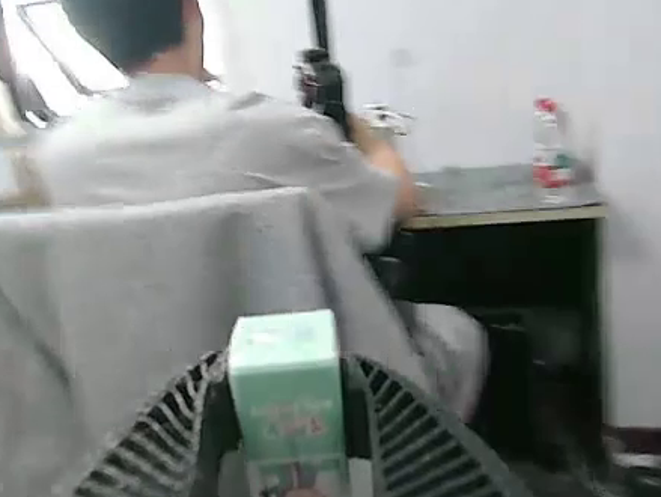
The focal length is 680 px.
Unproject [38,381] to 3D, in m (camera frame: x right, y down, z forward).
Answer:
(-0.255, 0.117, 0.601)

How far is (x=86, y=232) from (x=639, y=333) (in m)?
1.50

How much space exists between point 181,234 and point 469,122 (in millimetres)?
1306

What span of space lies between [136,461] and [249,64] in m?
1.88

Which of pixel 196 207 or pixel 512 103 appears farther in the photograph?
pixel 512 103

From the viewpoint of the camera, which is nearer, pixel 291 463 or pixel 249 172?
pixel 291 463

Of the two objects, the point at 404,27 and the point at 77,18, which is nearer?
the point at 77,18

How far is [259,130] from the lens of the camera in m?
0.65

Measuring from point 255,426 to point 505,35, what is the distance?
1.67 meters

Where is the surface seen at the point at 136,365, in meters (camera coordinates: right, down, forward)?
(-0.160, 0.096, 0.562)

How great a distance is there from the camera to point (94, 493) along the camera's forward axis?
3.53 inches

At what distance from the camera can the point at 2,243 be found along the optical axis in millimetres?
562

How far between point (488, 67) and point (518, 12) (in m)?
0.14

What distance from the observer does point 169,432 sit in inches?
4.06

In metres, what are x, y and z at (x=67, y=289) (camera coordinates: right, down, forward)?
(-0.214, 0.034, 0.558)

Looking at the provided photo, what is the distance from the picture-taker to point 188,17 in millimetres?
763

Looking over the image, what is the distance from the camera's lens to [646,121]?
154.4 centimetres

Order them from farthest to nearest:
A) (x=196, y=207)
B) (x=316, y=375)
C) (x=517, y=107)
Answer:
1. (x=517, y=107)
2. (x=196, y=207)
3. (x=316, y=375)

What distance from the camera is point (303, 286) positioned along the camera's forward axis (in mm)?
558

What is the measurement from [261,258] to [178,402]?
17.50 inches

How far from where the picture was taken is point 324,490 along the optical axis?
0.13m

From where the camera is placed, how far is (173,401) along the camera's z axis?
0.11 meters

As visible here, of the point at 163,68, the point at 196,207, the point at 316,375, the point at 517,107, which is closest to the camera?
the point at 316,375
